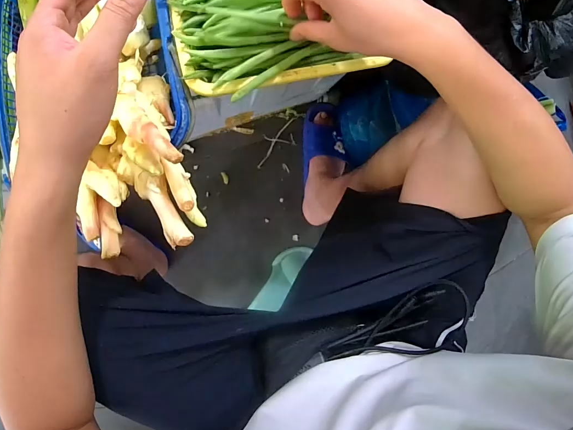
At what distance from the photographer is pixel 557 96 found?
37.73 inches

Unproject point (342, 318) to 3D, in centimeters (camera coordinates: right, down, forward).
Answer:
(6.9, 13.2, 40.9)

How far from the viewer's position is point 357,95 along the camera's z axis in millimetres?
726

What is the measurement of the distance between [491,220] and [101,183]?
16.65 inches

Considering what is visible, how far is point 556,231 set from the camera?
0.256m

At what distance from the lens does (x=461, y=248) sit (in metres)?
0.370

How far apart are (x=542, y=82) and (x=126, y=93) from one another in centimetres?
133.4

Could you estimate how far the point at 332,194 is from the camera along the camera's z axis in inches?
26.93

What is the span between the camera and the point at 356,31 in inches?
9.62

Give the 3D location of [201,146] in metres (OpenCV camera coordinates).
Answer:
(-0.203, -0.159, 0.773)

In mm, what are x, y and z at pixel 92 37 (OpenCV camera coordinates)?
(-100, -87, 133)

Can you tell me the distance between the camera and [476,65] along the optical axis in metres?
0.227

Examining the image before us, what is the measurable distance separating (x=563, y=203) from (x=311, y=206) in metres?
0.539

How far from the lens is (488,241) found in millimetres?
374

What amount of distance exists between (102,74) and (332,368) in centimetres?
36.3

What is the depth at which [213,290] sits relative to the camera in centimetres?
82.9
